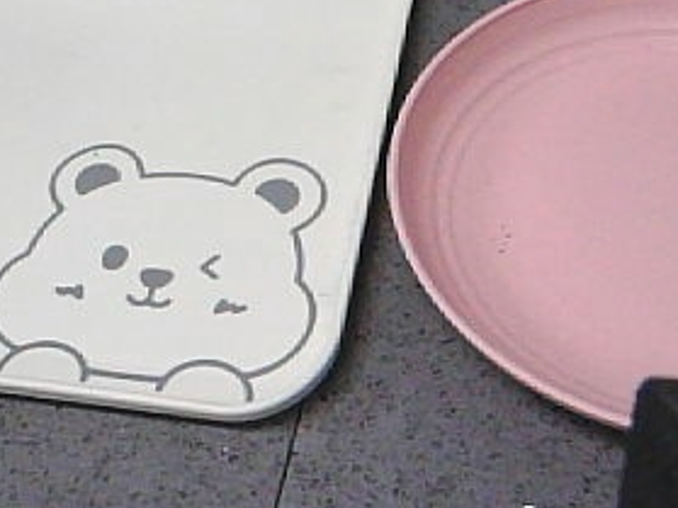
* **depth reading for the surface at x=414, y=6:** 490 millimeters
* **nearest pick (the surface at x=30, y=314, the surface at x=149, y=44):** the surface at x=30, y=314
* **the surface at x=227, y=30 to the surface at x=654, y=54 dist:** 166 millimeters
* **depth at the surface at x=227, y=30:** 483 millimeters
* **lens-to-surface at x=577, y=71 distance:** 447 millimeters
* **depth to the surface at x=654, y=54:** 449 millimeters
